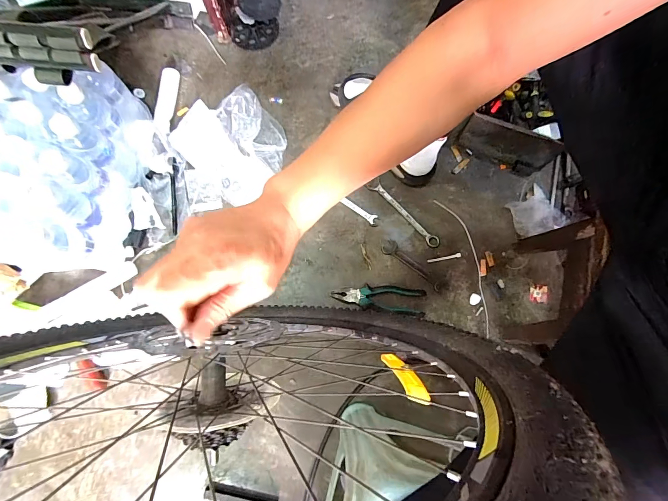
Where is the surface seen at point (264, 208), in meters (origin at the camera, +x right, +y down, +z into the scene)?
(-0.058, -0.035, 0.286)

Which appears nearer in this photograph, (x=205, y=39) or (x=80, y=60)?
(x=80, y=60)

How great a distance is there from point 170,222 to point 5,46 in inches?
13.96

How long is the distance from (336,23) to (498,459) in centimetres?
95.4

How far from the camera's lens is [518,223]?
74.3cm

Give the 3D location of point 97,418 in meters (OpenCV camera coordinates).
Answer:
(-0.466, 0.332, 0.668)

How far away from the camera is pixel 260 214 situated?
11.03 inches

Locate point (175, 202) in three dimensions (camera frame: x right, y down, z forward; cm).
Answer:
(-34.9, -10.6, 74.7)

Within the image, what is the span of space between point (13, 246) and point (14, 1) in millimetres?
657

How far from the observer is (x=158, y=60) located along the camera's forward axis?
31.99 inches

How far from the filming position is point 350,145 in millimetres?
293

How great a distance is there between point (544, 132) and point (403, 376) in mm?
619

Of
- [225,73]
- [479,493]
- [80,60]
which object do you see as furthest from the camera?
[225,73]

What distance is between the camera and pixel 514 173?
775 mm

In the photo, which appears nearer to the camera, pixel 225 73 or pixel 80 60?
pixel 80 60

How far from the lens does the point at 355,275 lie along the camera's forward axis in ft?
2.355

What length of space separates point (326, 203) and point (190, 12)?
0.801m

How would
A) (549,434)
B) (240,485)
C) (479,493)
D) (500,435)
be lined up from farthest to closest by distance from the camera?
(240,485), (500,435), (549,434), (479,493)

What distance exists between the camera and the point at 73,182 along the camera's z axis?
0.575 meters

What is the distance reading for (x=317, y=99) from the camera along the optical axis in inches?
31.35

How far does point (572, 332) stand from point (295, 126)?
0.661 metres

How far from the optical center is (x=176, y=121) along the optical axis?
78.4 cm

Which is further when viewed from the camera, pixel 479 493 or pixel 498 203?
pixel 498 203
